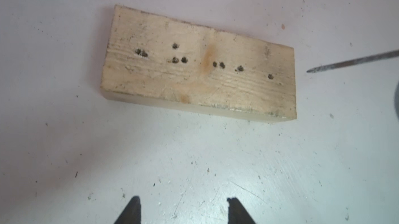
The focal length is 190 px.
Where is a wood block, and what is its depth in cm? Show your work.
Pixel: (197, 66)
Edge pixels: (106, 50), (295, 87)
Apparent span = √((295 − 106)² + (87 − 50)²) = 193 px
True span ≈ 19.9 cm
Distance from the camera = focal length × true span / apparent span = 190 × 19.9 / 193 = 19.6 cm
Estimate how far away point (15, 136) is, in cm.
17.3
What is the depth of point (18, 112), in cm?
17.7
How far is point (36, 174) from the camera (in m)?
0.17
